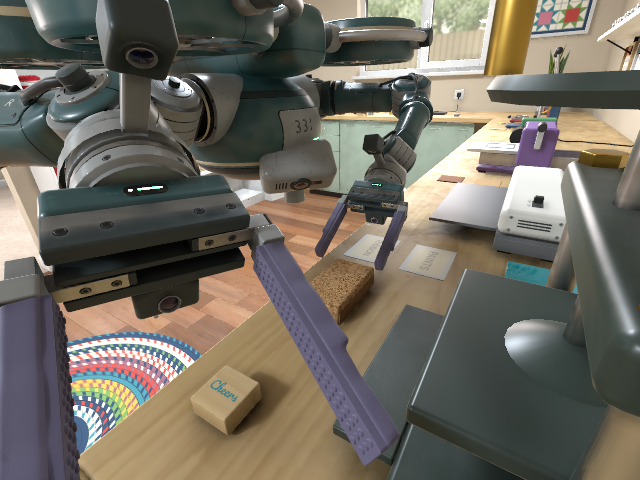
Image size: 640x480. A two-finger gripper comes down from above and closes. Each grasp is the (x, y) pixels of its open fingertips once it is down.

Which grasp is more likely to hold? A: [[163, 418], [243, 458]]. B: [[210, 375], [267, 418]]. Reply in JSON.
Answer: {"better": "B", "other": "slips"}

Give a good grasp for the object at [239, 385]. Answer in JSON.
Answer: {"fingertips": [[198, 384], [260, 433]]}

